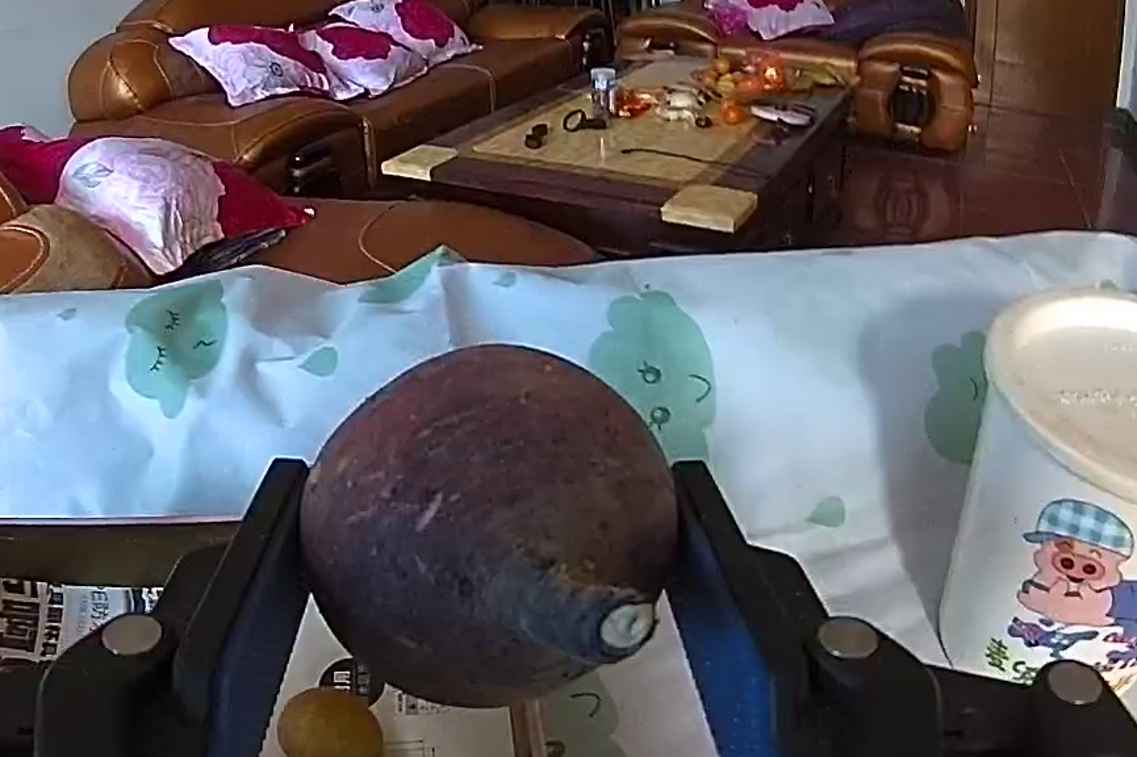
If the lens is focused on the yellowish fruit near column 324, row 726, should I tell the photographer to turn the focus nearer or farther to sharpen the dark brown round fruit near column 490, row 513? nearer
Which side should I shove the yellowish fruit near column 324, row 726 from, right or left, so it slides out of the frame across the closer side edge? right
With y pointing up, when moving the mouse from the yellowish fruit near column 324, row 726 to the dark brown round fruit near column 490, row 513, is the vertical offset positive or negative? positive
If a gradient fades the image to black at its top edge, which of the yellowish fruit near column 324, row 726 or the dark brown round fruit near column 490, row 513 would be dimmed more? the dark brown round fruit
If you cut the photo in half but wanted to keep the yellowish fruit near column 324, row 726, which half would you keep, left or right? left
